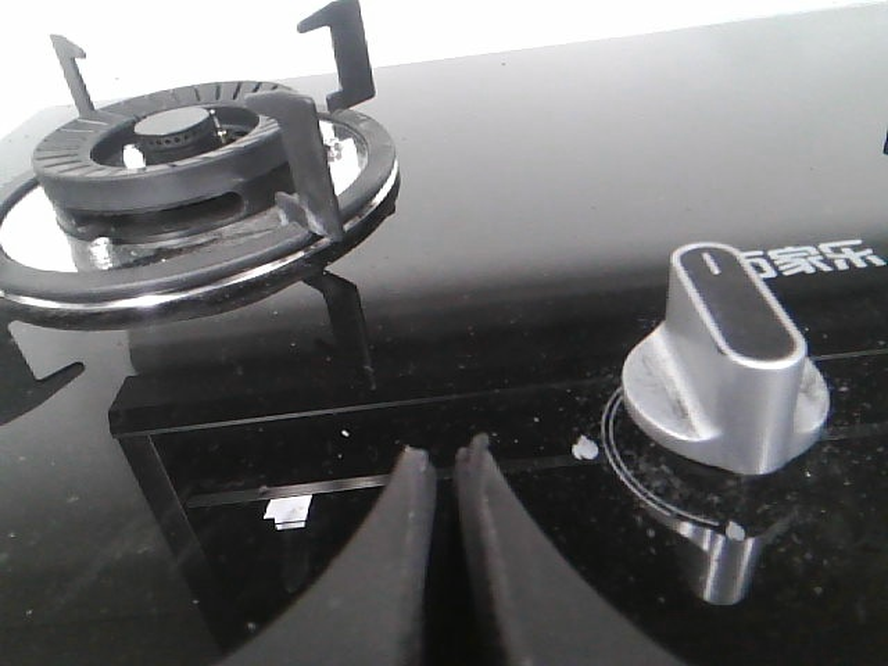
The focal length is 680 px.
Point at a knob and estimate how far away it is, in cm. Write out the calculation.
Position in the image: (723, 385)
Opposite edges: (694, 459), (769, 290)
Span in the image = sqrt((769 - 694)**2 + (459 - 290)**2) = 185 px
Real span ~ 3.9 cm
Depth = focal length * real span / span in the image = 680 * 3.9 / 185 = 14.3 cm
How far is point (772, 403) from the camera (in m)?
0.13
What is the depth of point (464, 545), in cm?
8.8
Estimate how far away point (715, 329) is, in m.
0.14
